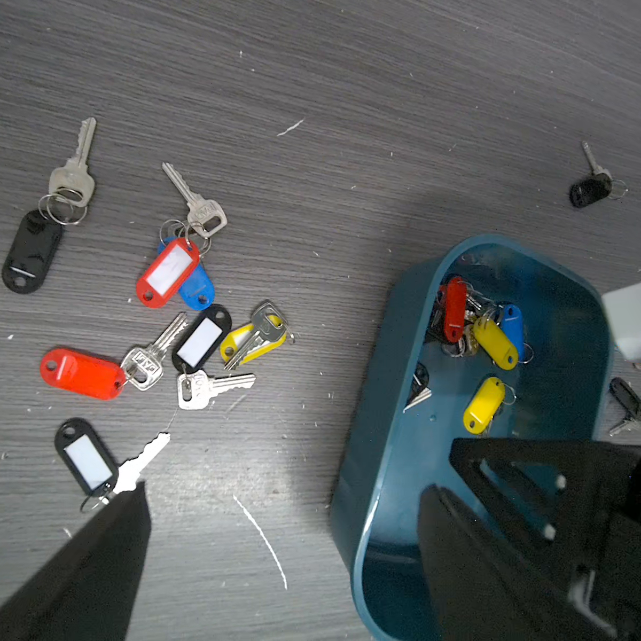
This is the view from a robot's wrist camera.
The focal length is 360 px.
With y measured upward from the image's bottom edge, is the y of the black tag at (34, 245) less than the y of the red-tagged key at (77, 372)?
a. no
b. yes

a

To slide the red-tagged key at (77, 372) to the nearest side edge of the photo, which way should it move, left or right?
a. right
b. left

b

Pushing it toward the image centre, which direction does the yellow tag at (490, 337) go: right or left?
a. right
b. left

b

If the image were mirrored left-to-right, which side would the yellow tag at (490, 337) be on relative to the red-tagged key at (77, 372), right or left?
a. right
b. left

b

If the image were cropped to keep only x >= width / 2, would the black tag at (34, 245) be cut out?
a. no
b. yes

b

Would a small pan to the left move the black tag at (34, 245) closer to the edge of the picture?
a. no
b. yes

a

